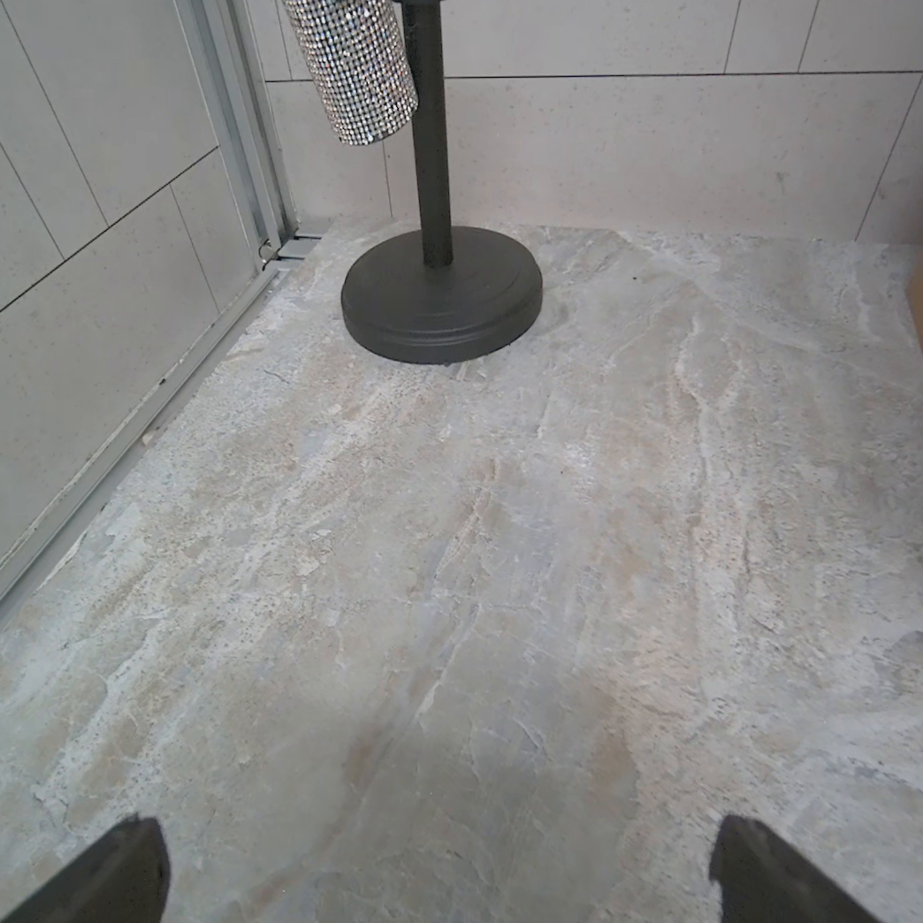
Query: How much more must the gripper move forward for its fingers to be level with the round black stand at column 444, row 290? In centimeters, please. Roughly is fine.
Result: Around 26 centimeters to go.
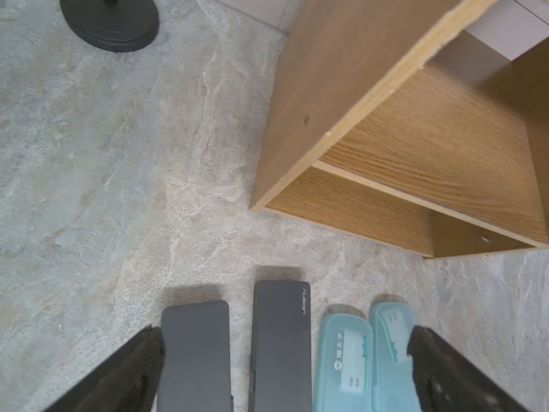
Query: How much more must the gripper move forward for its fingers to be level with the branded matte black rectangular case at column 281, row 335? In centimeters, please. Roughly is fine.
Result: Around 14 centimeters to go.
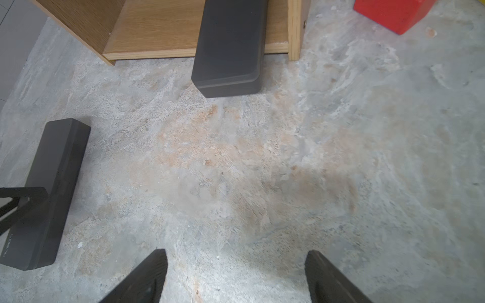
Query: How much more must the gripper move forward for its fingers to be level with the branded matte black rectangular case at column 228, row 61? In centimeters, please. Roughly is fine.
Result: Around 13 centimeters to go.
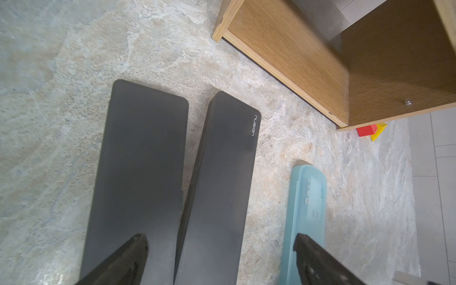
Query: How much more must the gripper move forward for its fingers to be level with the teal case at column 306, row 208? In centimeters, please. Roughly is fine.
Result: Around 12 centimeters to go.
